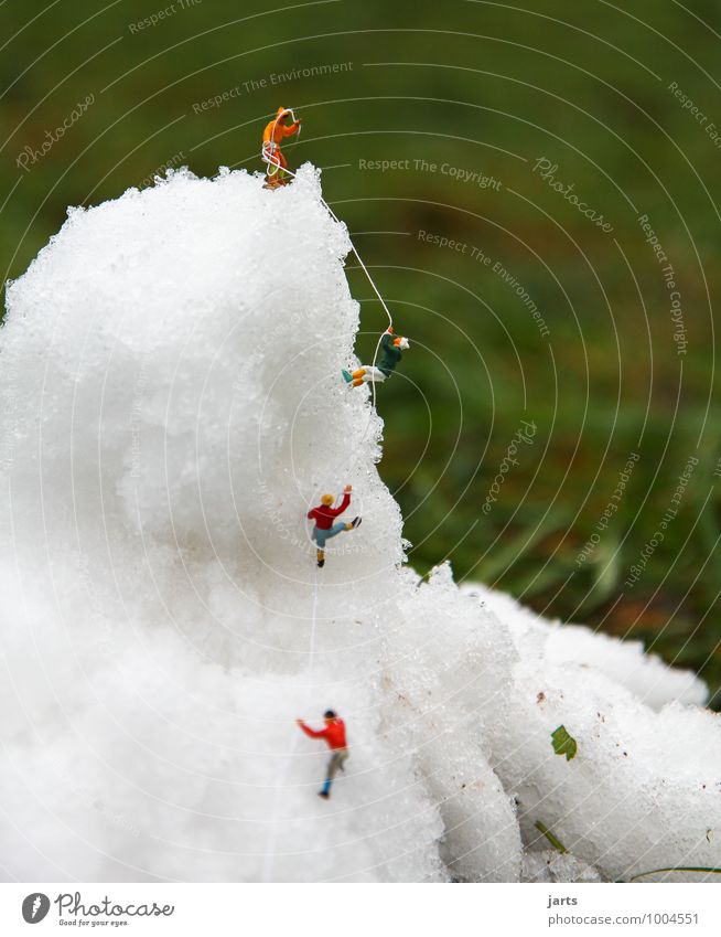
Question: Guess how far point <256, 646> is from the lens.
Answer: Somewhere near 40.2 centimeters.

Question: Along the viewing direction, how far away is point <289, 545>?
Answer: Its depth is about 40.5 centimeters.

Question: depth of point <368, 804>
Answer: The depth is 39.5 centimeters.

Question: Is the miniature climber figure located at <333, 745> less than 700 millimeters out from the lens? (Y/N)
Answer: Y.

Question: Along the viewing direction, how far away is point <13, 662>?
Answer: Its depth is about 39.7 centimeters.

